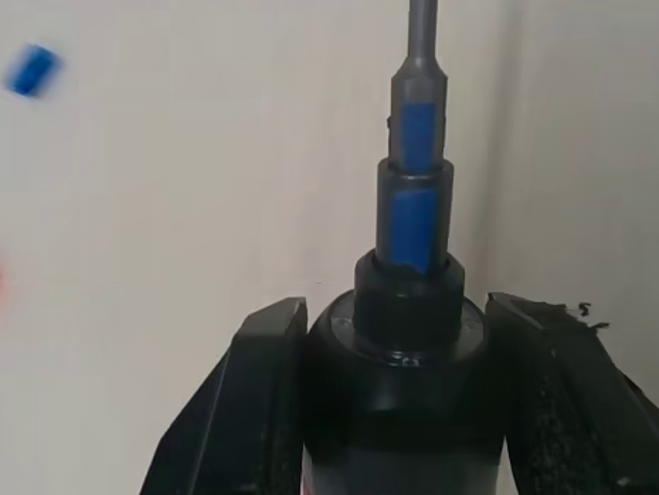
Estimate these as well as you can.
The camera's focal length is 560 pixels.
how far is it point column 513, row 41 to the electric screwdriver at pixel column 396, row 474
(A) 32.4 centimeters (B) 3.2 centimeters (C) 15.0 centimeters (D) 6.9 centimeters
(C) 15.0 centimeters
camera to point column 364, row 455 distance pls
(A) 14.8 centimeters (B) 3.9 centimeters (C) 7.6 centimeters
(C) 7.6 centimeters
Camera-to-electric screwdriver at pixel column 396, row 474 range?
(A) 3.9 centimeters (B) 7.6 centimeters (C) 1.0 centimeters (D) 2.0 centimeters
(B) 7.6 centimeters
